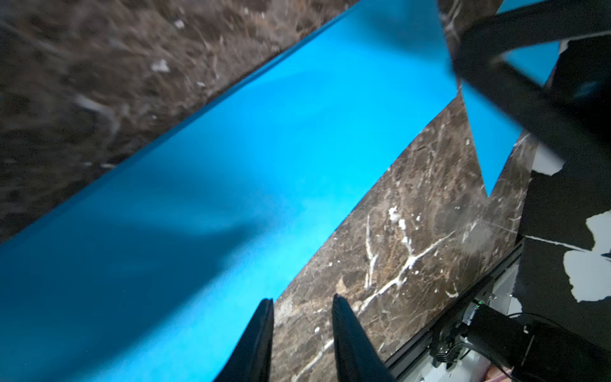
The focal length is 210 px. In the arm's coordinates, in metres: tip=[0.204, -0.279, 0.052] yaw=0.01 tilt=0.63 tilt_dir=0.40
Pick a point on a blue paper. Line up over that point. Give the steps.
Blue paper: pixel (194, 232)
Where the gripper would land: (259, 258)
Offset right in the image ≈ -0.033 m
Offset up in the image ≈ 0.025 m
Image right, in the arm's axes = (cos(yaw), sin(yaw)) = (cos(0.01), sin(0.01)) = (1.000, 0.010)
Image up, in the arm's axes = (-sin(yaw), cos(yaw)) = (-0.010, 1.000)
Move = offset right · image right + offset up · image up = -0.033 · (1.000, 0.010) + 0.025 · (-0.010, 1.000) = (-0.033, 0.025) m
New position = tip + move = (0.204, -0.279) + (-0.033, 0.025) = (0.171, -0.254) m
Length of the move = √((-0.033)² + 0.025²) = 0.041 m
Lined up before the move (within 0.02 m)? 0.041 ≥ 0.02, so no
